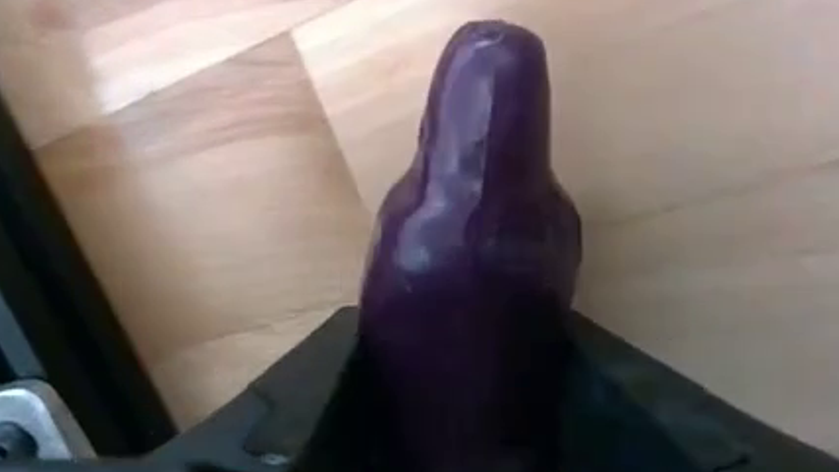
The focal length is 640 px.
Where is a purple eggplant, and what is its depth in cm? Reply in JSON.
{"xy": [472, 268], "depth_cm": 7.6}
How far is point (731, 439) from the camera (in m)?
0.064
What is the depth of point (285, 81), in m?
0.107
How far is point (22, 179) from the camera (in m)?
0.121
